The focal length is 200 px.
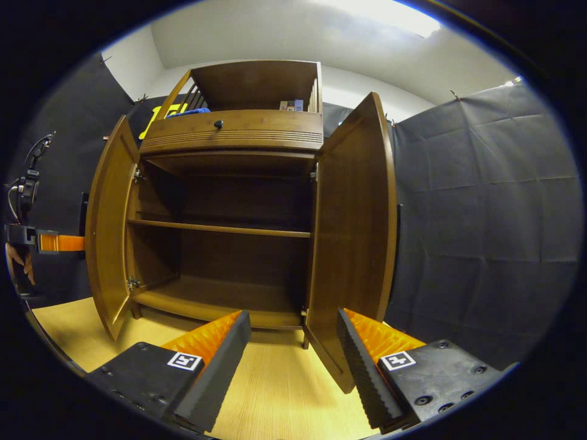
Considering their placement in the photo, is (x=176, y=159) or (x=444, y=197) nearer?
(x=176, y=159)

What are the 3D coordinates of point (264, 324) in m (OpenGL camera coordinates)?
(-0.080, -0.327, -0.469)

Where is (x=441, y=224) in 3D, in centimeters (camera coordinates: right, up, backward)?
(74.5, -2.1, -78.3)

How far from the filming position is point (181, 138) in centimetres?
46.2

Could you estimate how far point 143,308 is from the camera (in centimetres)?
49.4

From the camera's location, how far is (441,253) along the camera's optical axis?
76.0 cm

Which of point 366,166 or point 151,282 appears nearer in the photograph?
point 366,166

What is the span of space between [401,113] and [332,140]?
169.2cm

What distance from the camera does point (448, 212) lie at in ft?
2.449

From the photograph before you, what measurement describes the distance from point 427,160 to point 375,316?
110.0 cm

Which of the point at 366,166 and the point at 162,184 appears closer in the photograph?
the point at 366,166

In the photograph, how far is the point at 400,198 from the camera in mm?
1090

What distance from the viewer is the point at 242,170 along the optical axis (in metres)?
0.653

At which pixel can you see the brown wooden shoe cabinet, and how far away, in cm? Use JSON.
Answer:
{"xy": [230, 131], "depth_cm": 47.5}

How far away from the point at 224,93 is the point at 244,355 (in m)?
1.263

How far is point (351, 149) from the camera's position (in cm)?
29.0

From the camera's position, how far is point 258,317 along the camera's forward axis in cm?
50.8

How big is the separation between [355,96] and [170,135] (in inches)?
61.89

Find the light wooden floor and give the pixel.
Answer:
(273,397)
